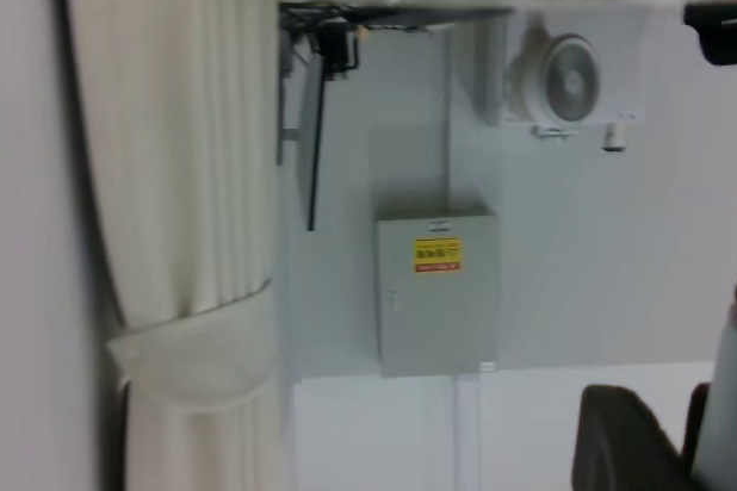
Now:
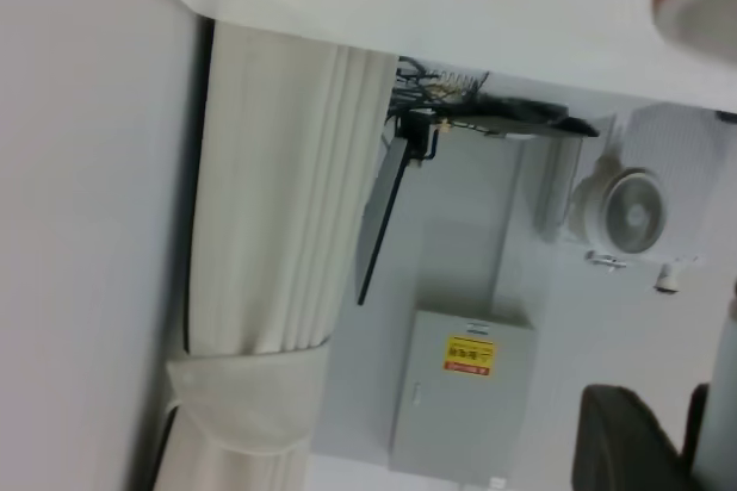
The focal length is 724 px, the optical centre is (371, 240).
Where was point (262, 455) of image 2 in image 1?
[226, 409]
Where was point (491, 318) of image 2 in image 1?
[451, 213]
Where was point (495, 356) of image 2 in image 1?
[462, 250]
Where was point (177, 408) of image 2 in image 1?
[128, 383]
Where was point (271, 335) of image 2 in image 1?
[206, 291]
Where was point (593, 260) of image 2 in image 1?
[539, 135]
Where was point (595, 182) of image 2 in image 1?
[528, 58]
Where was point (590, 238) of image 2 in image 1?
[534, 115]
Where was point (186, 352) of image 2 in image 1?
[123, 327]
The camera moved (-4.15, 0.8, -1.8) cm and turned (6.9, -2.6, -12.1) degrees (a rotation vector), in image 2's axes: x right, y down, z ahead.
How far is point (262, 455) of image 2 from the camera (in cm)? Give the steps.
In image 1: (226, 409)
Lens distortion: small
Corrected for the turn = (226, 409) rotated by (-6.9, 2.6, 12.1) degrees = (213, 469)
Disparity in x = 213 - 262 = -49 px
Pixels from centre = 213 - 371 = -158 px
Depth = (focal length * move right - pixels from centre * move ahead) / disparity = (724 * (-4.15) - (-158) * (-1.8)) / (-49) = (-3004.6 - 284.4) / (-49) = -3289 / (-49) = 67.1 cm
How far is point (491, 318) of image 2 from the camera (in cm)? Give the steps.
In image 1: (451, 213)
Lens distortion: small
Corrected for the turn = (451, 213) rotated by (-6.9, 2.6, 12.1) degrees = (479, 321)
Disparity in x = 479 - 491 = -12 px
Pixels from centre = 479 - 371 = 108 px
Depth = (focal length * move right - pixels from centre * move ahead) / disparity = (724 * (-4.15) - 108 * (-1.8)) / (-12) = (-3004.6 - (-194.4)) / (-12) = -2810.2 / (-12) = 234.2 cm
